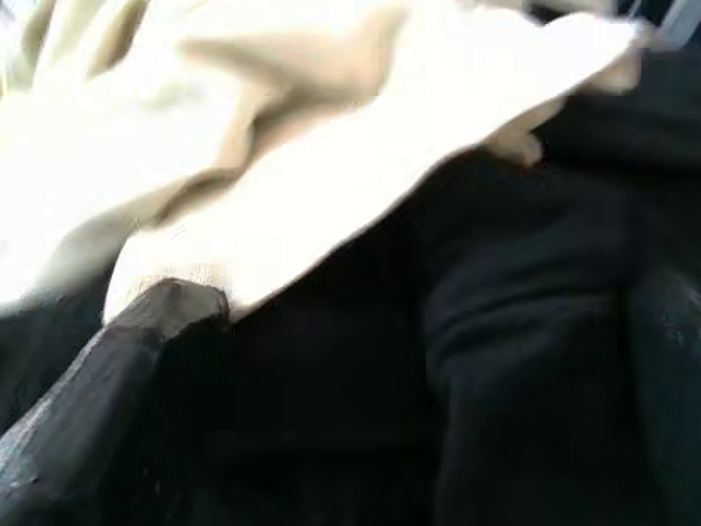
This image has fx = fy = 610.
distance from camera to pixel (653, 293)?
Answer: About 8.4 cm
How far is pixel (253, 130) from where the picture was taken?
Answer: About 12.5 cm
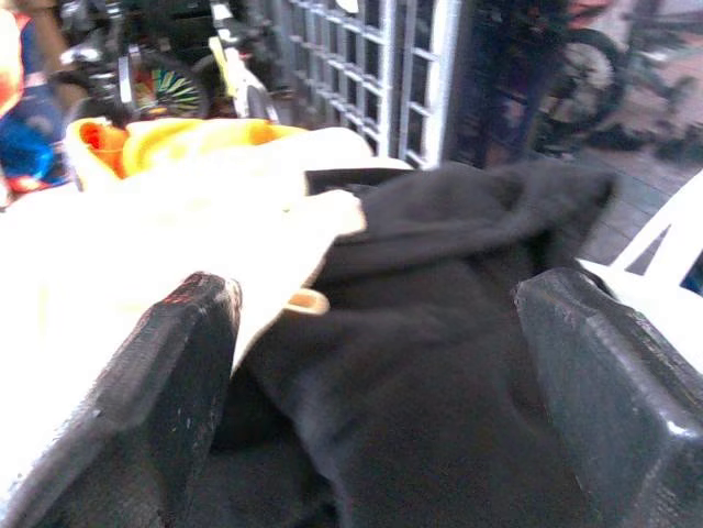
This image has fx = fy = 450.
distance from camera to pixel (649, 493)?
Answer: About 6.0 cm
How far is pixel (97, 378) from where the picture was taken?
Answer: About 6.2 cm
